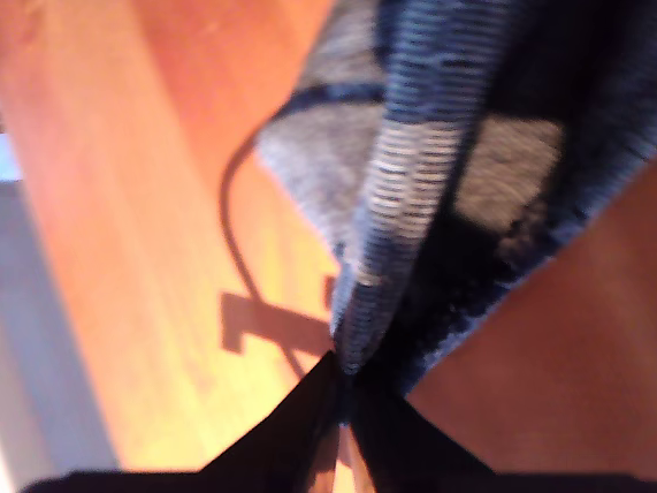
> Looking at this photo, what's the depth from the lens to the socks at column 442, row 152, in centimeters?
9.7
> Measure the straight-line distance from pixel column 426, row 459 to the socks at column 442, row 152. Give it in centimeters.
5.3
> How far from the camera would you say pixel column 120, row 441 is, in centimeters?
19.0
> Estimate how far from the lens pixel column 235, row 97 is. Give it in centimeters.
13.9
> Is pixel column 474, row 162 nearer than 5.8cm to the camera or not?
No
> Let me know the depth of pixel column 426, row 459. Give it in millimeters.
81
